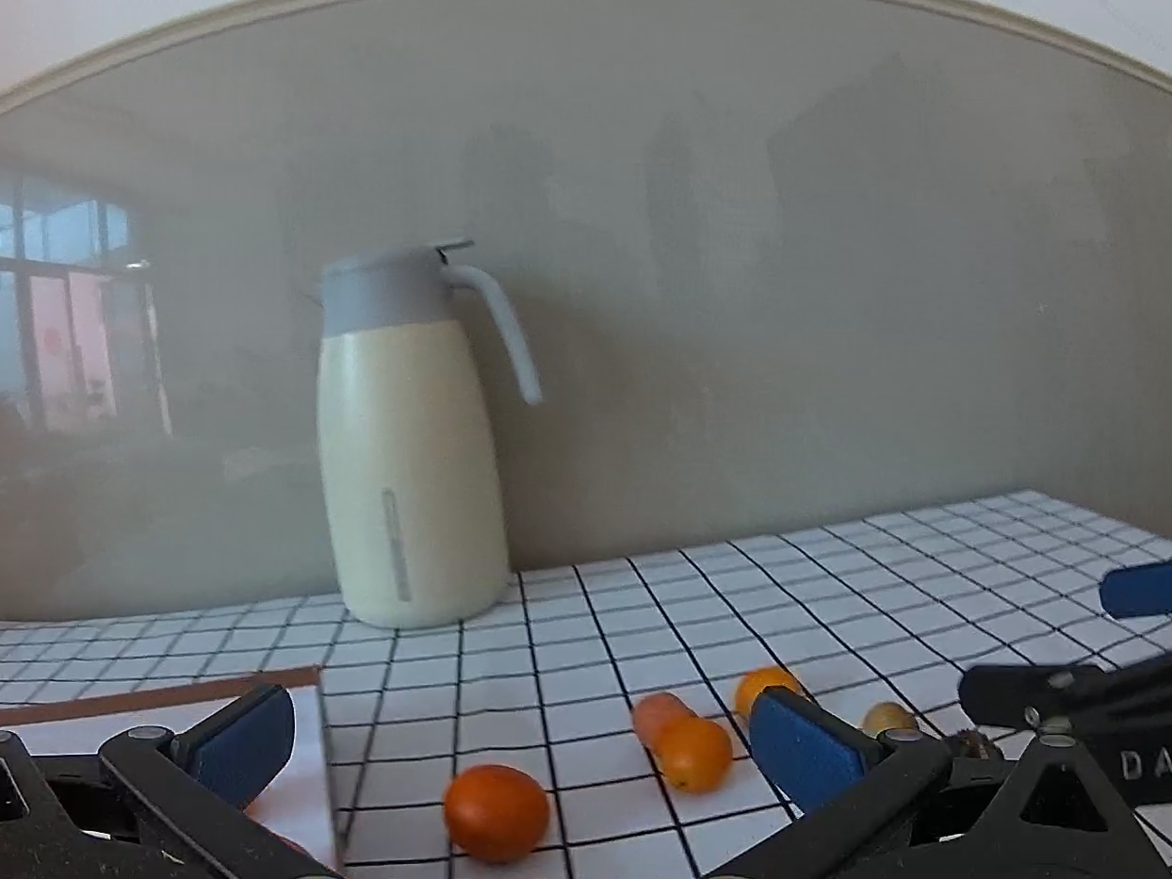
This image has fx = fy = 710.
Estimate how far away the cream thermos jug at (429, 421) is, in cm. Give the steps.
Real span ≈ 27.4 cm
Edges: (429, 247), (429, 625)
Span in pixels = 625 − 247 = 378 px
Distance from the camera = focal length × real span ÷ span in pixels = 710 × 27.4 ÷ 378 = 51.5 cm
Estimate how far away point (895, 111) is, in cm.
55.3
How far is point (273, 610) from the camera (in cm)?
57.9
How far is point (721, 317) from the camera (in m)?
0.59
